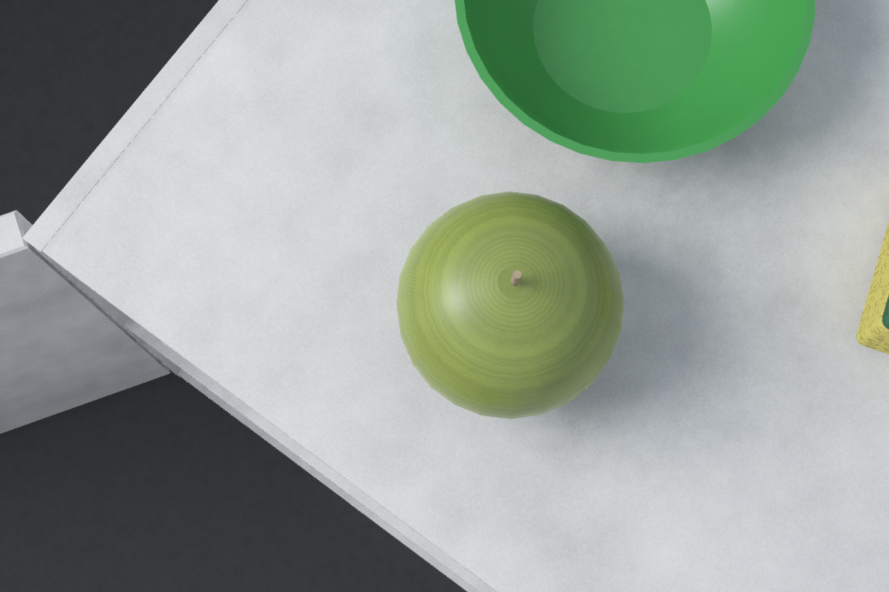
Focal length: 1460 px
| the spot at pixel <878, 116> depth from viewpoint (millimeters) | 498 |
| the spot at pixel <81, 326> depth from viewpoint (millimeters) | 603 |
| the spot at pixel <284, 112> depth from viewpoint (millimeters) | 497 |
| the spot at pixel <539, 502> depth from viewpoint (millimeters) | 469 |
